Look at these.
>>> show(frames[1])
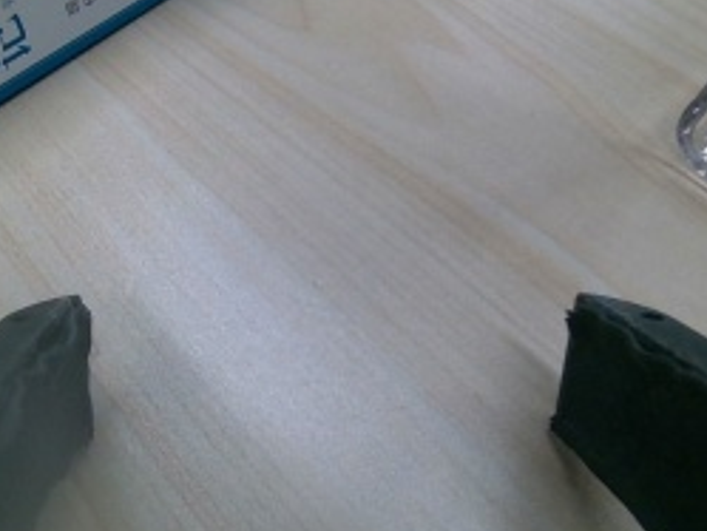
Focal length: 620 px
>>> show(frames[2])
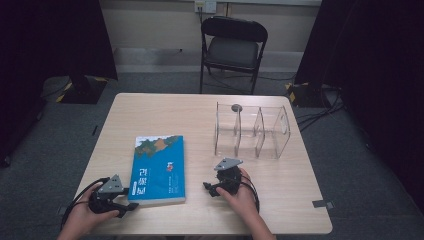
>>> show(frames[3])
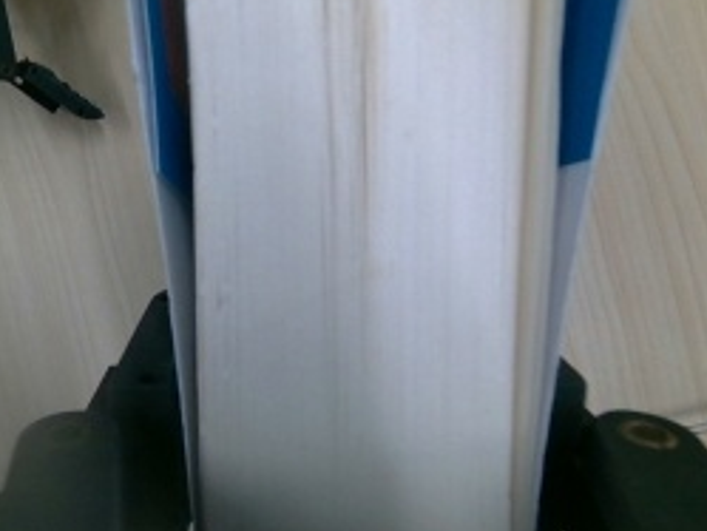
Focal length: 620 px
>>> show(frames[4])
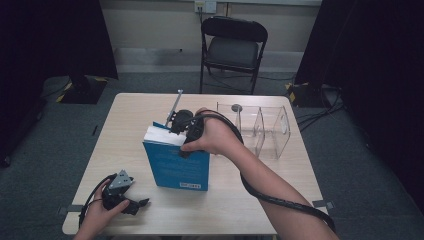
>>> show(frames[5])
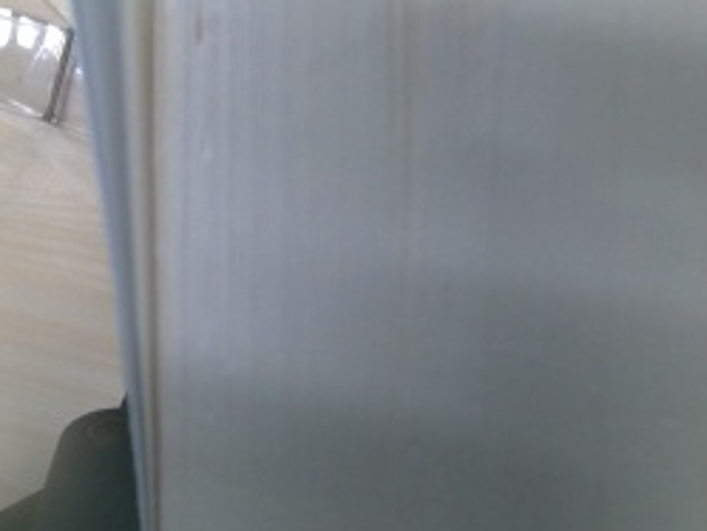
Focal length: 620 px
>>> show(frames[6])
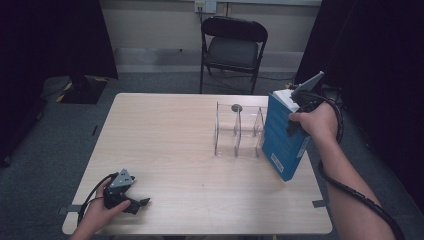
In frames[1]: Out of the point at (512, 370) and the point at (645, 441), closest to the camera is the point at (645, 441).
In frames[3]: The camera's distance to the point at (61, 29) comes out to 299 mm.
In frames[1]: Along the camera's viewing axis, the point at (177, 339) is 105 mm out.
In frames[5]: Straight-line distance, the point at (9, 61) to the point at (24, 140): 39 mm.
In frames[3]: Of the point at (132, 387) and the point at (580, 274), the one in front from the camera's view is the point at (132, 387).
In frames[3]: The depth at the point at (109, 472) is 62 mm.
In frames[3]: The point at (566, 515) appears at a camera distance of 80 mm.
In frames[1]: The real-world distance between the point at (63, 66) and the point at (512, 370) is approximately 117 mm.
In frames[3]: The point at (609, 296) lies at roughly 320 mm from the camera.
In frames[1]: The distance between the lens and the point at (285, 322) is 109 mm.
